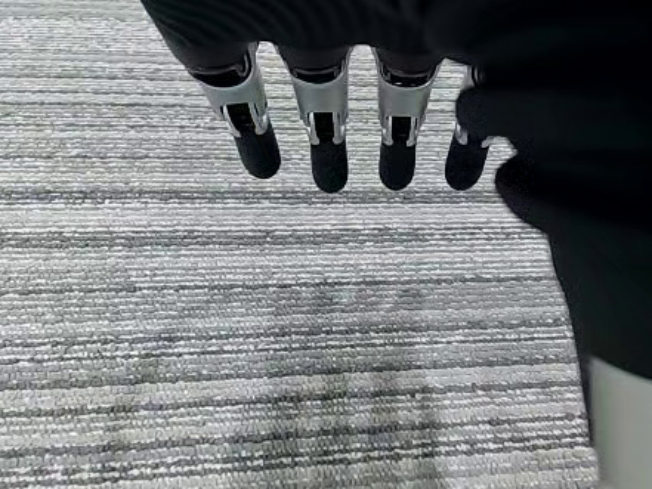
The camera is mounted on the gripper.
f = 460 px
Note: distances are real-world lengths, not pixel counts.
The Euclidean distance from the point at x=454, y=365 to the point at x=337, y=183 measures 10.3cm.
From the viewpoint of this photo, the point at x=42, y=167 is 28.7cm away.
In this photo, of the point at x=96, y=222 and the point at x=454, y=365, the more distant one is the point at x=96, y=222.
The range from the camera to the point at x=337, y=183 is 18.7cm.
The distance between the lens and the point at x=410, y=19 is 6.8cm.
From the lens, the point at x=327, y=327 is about 22.5cm away.
